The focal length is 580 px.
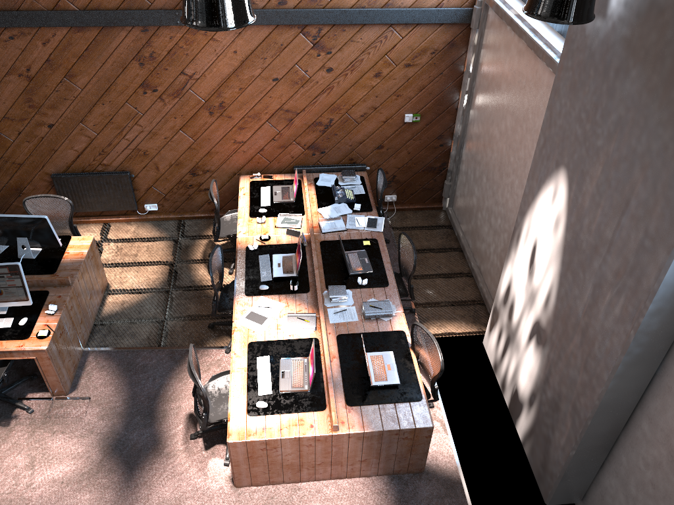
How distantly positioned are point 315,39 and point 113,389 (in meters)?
4.57

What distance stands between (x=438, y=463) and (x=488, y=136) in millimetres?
3773

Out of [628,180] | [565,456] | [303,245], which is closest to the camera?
[628,180]

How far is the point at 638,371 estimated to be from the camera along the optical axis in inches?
156

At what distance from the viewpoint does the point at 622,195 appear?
373 cm

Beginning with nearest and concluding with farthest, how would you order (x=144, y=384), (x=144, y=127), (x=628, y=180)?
(x=628, y=180), (x=144, y=384), (x=144, y=127)

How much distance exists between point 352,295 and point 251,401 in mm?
1642

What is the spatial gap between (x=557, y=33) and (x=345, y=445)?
4.26m

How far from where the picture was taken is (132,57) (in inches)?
272

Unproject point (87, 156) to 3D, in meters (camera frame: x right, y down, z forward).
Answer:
(-3.27, -1.26, 7.65)

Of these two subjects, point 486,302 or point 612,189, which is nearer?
point 612,189

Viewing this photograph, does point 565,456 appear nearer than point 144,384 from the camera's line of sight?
Yes

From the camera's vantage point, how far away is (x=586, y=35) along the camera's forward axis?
4.07m

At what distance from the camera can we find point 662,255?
337 cm

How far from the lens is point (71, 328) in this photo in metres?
6.11

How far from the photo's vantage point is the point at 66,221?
7.08 metres

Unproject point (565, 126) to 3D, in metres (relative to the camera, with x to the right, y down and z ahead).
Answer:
(1.73, -0.96, 4.43)

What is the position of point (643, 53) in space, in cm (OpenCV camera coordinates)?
(181, -118, 346)

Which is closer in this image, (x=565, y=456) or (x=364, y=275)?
(x=565, y=456)

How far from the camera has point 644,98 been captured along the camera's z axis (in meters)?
3.47

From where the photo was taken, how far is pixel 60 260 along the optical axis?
21.3 feet

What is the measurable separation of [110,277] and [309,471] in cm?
379

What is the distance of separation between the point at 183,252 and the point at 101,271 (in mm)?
1122
